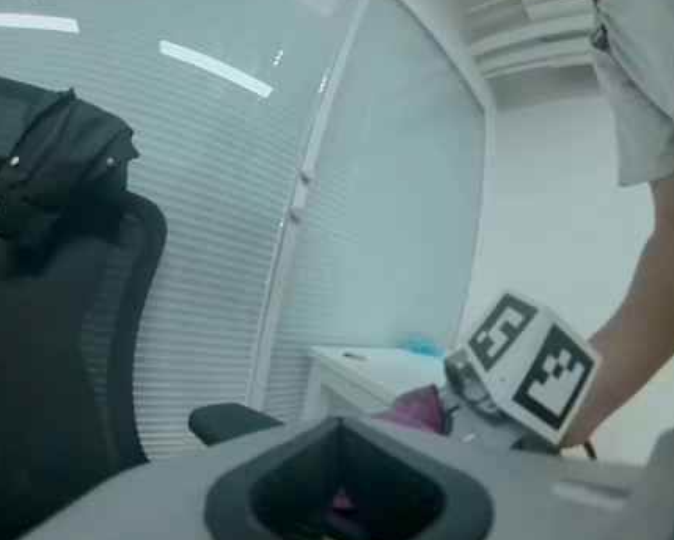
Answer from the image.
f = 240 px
Give the 3D distance separating the point at (222, 339) and the armrest at (234, 419). (in metres)
0.313 m.
What's the depth to the armrest at (234, 419) in metres?
0.232 m.
How far away from the viewer does the point at (489, 273) sit in metres?
1.284 m.
Quick check: how far is the point at (516, 229) from the point at (484, 226) in metres?
0.192 m.
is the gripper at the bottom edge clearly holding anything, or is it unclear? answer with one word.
unclear
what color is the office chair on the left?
black
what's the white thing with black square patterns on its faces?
a cube with printed markers
